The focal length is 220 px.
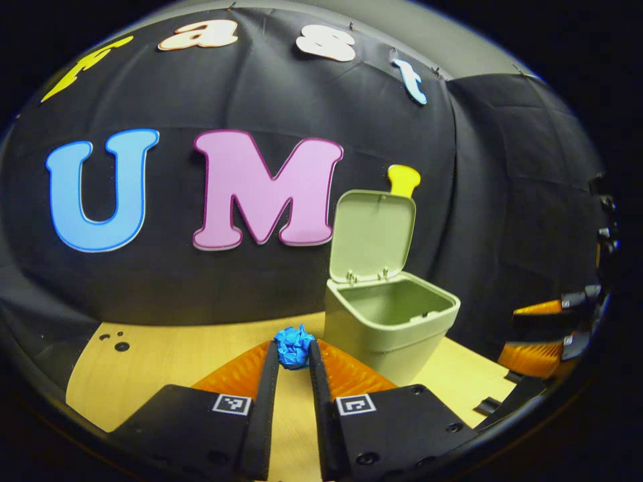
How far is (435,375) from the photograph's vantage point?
394 mm

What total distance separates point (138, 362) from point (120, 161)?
1.851 ft

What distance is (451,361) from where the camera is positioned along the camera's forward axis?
17.28 inches

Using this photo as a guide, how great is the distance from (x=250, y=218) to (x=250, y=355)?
1.251 ft

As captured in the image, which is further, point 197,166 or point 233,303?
point 233,303

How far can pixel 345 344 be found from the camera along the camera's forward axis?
31.8 cm

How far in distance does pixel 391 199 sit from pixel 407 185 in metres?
0.299

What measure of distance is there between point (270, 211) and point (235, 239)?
107mm

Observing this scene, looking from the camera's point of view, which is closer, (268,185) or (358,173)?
(268,185)

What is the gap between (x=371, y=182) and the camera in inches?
22.63

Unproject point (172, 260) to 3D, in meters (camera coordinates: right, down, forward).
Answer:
(-0.332, 0.047, 0.396)

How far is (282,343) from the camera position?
0.133 metres

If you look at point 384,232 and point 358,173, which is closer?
point 384,232

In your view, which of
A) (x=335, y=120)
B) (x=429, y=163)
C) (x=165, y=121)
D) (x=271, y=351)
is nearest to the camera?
(x=271, y=351)

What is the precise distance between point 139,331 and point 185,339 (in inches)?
7.09

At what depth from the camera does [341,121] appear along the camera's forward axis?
0.478 metres

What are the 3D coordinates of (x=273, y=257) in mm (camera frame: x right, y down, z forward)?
(-121, 47, 532)

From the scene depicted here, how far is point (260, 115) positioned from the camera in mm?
379

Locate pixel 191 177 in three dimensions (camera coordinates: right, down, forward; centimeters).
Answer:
(-25.3, -14.9, 35.4)

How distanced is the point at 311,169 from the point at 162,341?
68.6 centimetres

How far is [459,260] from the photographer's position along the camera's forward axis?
831 mm

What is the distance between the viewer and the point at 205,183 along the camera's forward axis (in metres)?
0.370

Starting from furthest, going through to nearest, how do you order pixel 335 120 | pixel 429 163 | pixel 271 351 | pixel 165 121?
1. pixel 429 163
2. pixel 335 120
3. pixel 165 121
4. pixel 271 351
